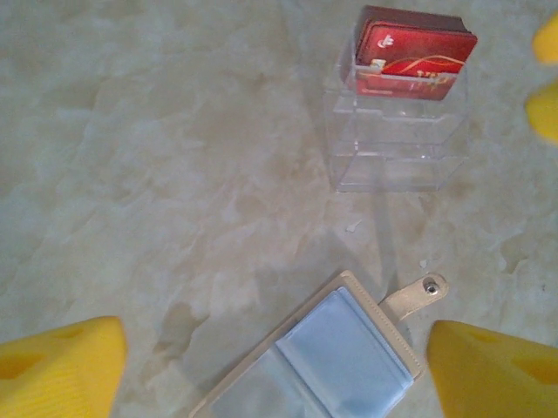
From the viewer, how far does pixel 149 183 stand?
0.871 feet

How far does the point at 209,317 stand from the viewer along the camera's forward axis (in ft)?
0.834

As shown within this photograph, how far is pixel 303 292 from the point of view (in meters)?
0.273

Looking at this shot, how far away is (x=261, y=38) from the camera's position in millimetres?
314

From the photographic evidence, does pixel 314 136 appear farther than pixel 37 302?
Yes

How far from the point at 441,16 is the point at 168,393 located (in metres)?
0.343

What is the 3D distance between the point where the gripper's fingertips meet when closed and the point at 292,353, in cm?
17.6

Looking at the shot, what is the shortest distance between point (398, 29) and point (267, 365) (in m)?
0.262

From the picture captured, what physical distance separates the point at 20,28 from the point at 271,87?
0.206 metres

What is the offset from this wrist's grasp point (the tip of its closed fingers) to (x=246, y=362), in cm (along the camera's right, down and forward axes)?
(-2.1, 7.7, 15.9)

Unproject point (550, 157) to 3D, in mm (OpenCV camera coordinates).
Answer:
(293, -58, 359)

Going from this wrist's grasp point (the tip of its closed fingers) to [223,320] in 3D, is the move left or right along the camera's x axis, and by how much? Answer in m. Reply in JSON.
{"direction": "left", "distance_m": 0.038}

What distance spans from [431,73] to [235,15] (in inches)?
7.11

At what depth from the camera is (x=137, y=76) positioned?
28.2 centimetres

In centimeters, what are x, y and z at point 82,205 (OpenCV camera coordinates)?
(-14.1, -0.4, 25.2)

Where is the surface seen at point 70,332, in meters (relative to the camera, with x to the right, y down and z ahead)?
(-0.049, 0.029, 0.082)

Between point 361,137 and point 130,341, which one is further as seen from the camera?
point 361,137

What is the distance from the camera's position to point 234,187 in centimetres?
27.9

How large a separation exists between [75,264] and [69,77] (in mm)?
149

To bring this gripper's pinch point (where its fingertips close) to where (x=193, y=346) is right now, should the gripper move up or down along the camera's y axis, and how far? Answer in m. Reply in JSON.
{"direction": "down", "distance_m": 0.063}

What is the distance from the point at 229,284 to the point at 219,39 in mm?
214

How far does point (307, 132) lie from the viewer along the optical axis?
303mm

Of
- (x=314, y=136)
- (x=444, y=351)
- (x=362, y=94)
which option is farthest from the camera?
(x=314, y=136)

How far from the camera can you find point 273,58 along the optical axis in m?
0.312

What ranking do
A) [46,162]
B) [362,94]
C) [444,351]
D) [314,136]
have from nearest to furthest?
[444,351], [46,162], [362,94], [314,136]

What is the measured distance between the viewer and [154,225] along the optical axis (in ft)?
0.853

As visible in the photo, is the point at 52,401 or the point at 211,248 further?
the point at 211,248
